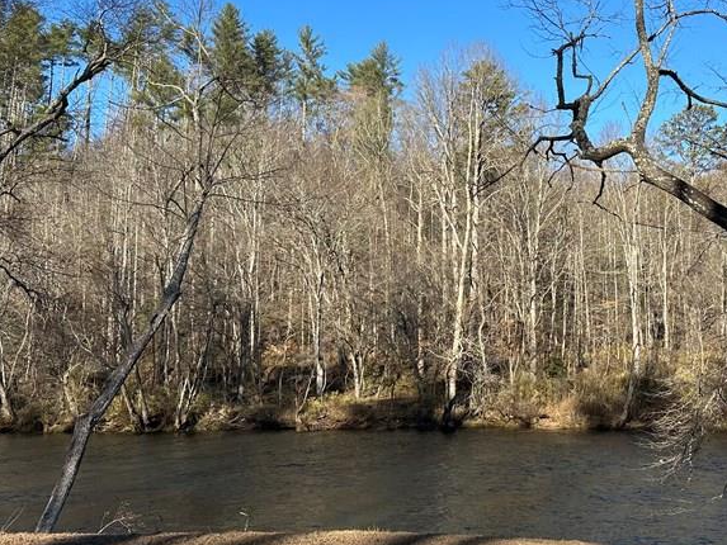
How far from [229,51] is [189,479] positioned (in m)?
23.1

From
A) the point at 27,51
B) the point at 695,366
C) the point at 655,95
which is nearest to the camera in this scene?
the point at 655,95

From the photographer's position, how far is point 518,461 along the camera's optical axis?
21643 millimetres

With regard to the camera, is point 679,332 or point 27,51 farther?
point 679,332

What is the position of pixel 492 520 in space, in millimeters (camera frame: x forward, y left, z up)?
(15311, -2345, -4432)

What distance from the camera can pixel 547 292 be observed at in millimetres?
34972

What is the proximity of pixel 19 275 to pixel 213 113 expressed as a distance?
3.95 meters

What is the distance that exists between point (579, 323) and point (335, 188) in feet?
37.9

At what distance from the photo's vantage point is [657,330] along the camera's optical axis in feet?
115

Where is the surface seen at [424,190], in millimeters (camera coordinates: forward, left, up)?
(37885, -2776, 3706)

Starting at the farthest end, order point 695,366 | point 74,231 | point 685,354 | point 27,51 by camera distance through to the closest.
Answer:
point 74,231 → point 685,354 → point 695,366 → point 27,51

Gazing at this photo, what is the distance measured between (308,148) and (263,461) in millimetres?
18298

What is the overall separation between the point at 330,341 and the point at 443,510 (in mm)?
17992

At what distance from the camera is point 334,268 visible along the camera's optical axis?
33.0 meters

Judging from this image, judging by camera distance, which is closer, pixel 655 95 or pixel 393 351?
pixel 655 95

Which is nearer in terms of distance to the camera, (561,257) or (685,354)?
(685,354)

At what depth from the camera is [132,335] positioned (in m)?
28.3

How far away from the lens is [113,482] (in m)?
20.0

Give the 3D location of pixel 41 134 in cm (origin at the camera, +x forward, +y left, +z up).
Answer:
(1318, 480, 209)

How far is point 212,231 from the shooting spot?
1400 inches

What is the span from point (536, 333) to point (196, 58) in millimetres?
21709

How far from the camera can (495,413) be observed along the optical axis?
1138 inches

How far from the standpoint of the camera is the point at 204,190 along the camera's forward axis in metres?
13.5
